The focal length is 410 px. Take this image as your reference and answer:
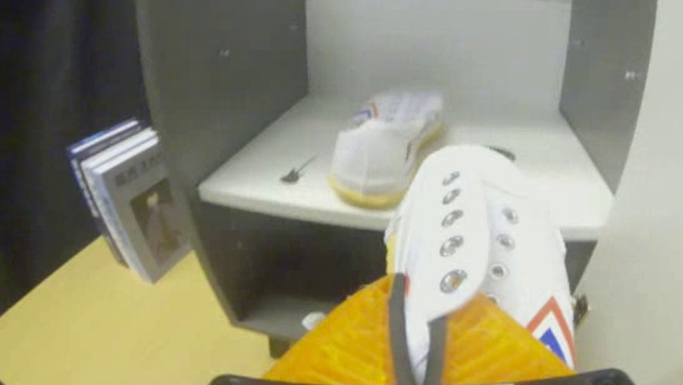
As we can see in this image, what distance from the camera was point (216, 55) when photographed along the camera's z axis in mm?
339

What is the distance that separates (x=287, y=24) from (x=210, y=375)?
0.536 m

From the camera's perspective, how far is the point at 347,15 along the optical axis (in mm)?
492

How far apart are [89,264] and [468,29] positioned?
79.7 centimetres

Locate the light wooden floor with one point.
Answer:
(110, 350)

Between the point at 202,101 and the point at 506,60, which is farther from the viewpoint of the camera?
the point at 506,60

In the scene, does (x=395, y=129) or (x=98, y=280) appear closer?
(x=395, y=129)

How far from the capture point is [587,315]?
283mm

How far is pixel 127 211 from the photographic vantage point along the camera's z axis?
56.4 centimetres

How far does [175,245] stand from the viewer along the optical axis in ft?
2.235

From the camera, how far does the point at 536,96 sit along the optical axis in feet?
1.582

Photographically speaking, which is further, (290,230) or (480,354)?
(290,230)

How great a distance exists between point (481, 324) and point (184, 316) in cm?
58.2

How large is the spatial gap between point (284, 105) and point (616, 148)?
37.5cm

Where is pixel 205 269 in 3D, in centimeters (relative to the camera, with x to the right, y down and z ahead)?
(-13.3, 8.9, 37.7)

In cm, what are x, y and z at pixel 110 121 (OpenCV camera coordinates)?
(-52.4, -14.7, 80.1)

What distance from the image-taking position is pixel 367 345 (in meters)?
0.109

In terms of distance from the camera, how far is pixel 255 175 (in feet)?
1.173
